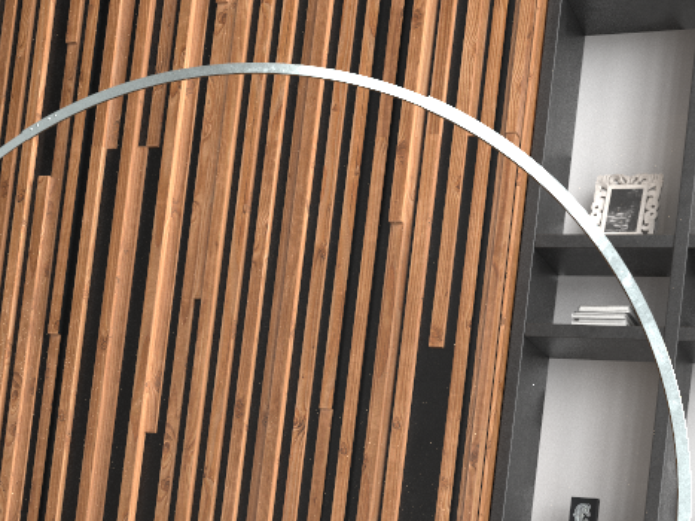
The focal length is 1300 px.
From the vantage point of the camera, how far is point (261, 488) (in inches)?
161

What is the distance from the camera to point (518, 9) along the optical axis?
4.22 meters

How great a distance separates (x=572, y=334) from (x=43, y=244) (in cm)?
189

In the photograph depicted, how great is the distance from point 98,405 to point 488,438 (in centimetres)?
134

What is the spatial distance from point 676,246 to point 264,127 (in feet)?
4.58

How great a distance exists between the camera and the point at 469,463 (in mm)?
3867

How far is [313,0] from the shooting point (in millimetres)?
4510

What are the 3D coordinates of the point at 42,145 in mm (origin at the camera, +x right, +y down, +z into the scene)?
(-1090, -401, 4807)

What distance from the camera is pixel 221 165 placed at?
14.6 ft

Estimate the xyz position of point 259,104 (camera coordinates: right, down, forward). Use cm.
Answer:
(-29, -50, 447)

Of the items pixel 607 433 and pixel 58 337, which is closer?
pixel 607 433

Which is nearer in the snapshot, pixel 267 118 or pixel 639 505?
pixel 639 505

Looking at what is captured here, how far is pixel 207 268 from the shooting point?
4.38 m

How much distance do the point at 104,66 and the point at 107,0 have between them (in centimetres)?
25

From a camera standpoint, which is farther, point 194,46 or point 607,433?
point 194,46

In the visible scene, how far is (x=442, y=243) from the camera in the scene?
4094mm

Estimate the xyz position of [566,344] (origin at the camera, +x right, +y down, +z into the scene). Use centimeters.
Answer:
(68, 26, 414)

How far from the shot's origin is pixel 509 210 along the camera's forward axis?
13.4 ft

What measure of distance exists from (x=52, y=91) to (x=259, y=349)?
1.31m

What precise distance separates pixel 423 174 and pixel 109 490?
57.5 inches

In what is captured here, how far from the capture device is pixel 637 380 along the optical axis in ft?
13.9
